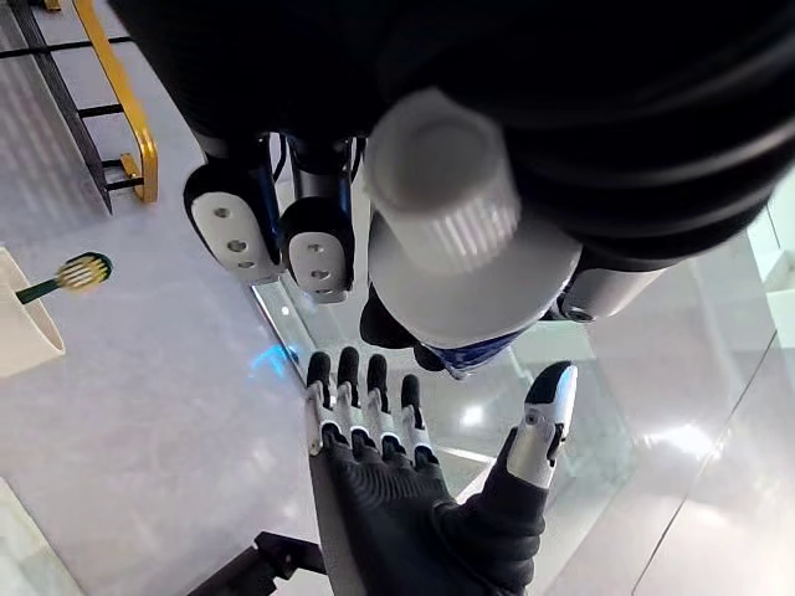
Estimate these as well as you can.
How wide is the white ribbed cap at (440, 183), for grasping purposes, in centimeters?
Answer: 2.3cm
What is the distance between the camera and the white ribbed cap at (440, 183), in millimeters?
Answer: 61mm
